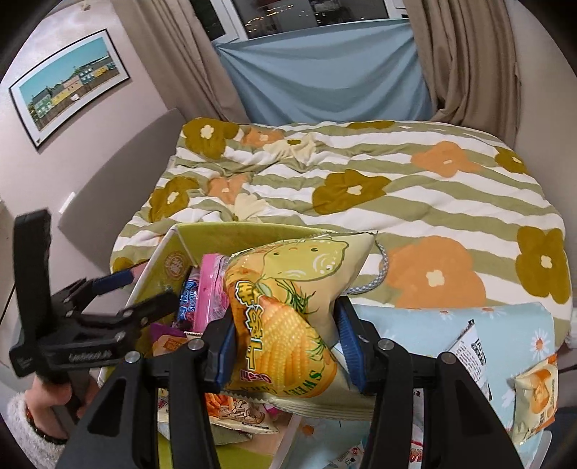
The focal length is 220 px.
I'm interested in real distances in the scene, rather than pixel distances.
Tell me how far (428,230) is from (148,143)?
1.430 m

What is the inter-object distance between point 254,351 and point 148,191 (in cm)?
128.5

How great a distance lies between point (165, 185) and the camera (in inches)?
37.78

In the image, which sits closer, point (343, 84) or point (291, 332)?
point (291, 332)

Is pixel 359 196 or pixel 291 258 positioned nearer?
pixel 291 258

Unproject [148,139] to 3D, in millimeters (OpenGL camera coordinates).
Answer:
(-839, 637, -1016)

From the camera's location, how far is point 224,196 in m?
0.897

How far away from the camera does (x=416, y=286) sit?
438 millimetres

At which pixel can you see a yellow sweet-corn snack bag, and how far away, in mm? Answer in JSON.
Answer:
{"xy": [288, 310], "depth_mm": 85}

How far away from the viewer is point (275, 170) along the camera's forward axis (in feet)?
2.911

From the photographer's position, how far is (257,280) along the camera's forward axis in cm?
9.7

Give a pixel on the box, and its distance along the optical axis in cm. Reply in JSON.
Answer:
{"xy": [173, 259], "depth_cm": 31.3}

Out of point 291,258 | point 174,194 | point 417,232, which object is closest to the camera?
point 291,258

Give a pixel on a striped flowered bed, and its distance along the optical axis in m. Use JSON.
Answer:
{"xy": [361, 194], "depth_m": 0.660}

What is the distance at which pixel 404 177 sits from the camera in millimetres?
626

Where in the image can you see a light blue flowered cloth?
(432,324)

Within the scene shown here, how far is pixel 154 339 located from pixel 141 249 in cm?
60.6

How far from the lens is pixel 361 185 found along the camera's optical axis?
26.88 inches

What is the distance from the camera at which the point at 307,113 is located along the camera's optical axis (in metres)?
1.257

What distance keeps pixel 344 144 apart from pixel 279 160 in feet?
0.951

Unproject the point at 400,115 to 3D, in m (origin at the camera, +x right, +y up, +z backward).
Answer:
(0.691, 0.805, -1.071)
